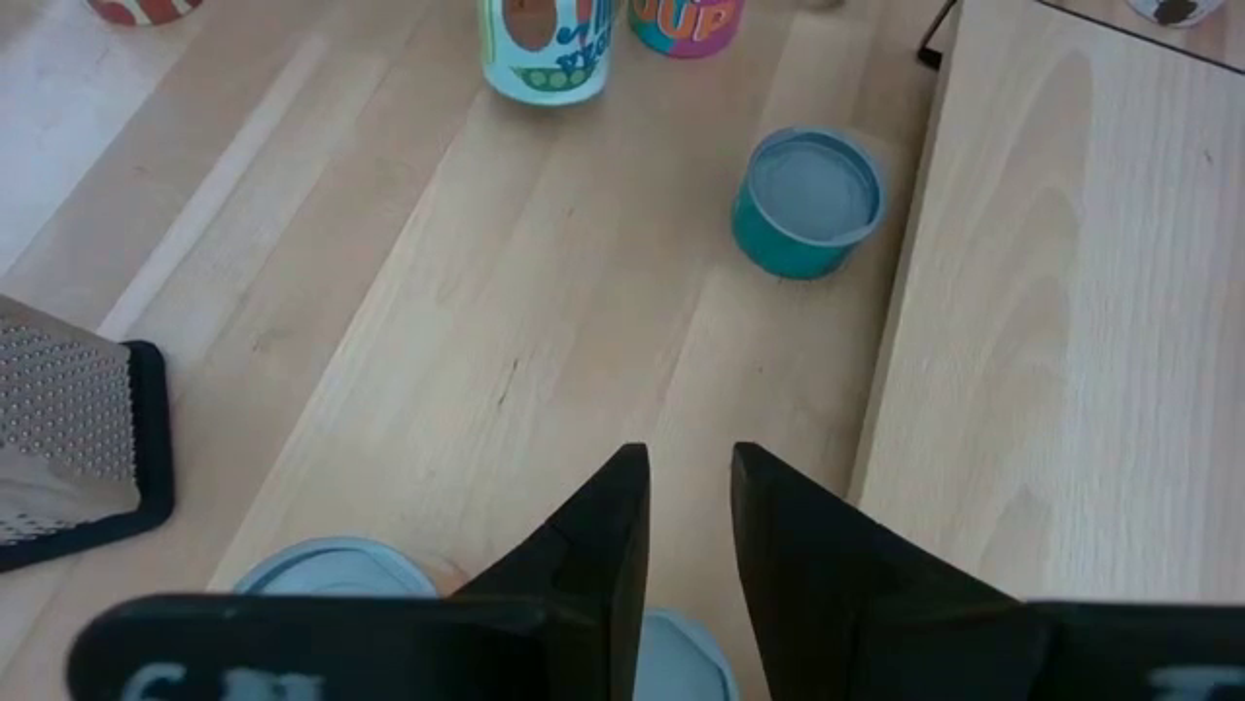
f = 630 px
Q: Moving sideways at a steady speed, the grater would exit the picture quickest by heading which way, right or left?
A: left
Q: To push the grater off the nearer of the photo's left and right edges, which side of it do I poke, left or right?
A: right
